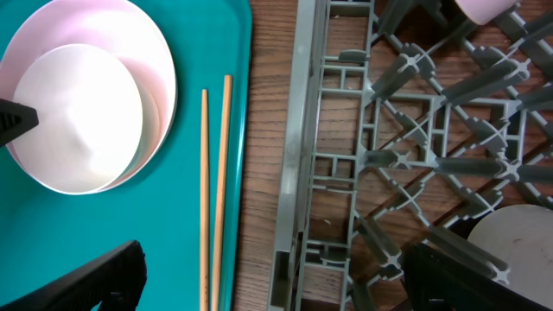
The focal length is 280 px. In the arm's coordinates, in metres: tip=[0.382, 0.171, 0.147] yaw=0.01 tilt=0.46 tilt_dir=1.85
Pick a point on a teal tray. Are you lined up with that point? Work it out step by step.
Teal tray: pixel (60, 229)
Going straight down, the gripper lands at: (286, 222)
Error right in the image ≈ -0.234 m
Error up in the image ≈ -0.039 m
Image right, in the arm's axes = (cos(yaw), sin(yaw)) = (cos(0.01), sin(0.01)) = (1.000, 0.010)
Image up, in the arm's axes = (-sin(yaw), cos(yaw)) = (-0.010, 1.000)
Move = error right × image right + error up × image up = -0.234 × (1.000, 0.010) + (-0.039) × (-0.010, 1.000) = (-0.234, -0.041) m
New position = tip + move = (0.382, 0.171) + (-0.234, -0.041) = (0.148, 0.130) m
Distance to move = √((-0.234)² + (-0.041)²) = 0.238 m
Lined up (within 0.02 m)? 0.238 ≥ 0.02, so no
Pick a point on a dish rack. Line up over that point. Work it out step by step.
Dish rack: pixel (524, 174)
Going straight down, the gripper lands at: (286, 222)
Error right in the image ≈ 0.164 m
Error up in the image ≈ 0.023 m
Image right, in the arm's axes = (cos(yaw), sin(yaw)) = (cos(0.01), sin(0.01)) = (1.000, 0.010)
Image up, in the arm's axes = (-sin(yaw), cos(yaw)) = (-0.010, 1.000)
Move = error right × image right + error up × image up = 0.164 × (1.000, 0.010) + 0.023 × (-0.010, 1.000) = (0.164, 0.025) m
New position = tip + move = (0.382, 0.171) + (0.164, 0.025) = (0.546, 0.196) m
Distance to move = √(0.164² + 0.025²) = 0.166 m
Lined up to begin with (within 0.02 m)? 0.166 ≥ 0.02, so no
